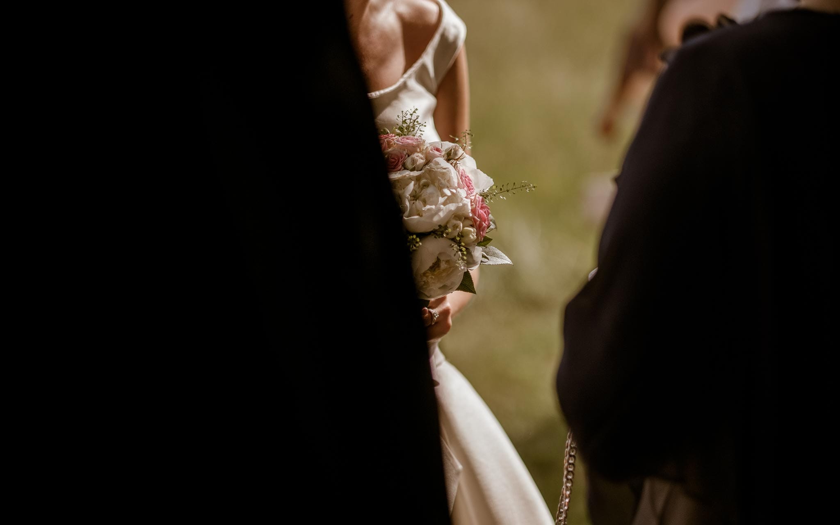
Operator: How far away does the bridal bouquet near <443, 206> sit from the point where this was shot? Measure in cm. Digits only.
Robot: 107.7
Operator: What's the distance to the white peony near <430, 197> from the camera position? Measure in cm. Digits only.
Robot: 109.0
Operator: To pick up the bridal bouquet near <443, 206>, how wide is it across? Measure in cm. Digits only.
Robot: 25.3
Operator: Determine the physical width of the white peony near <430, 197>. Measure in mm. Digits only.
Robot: 91
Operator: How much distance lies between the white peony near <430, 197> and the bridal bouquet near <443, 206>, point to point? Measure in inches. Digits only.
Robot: 1.0
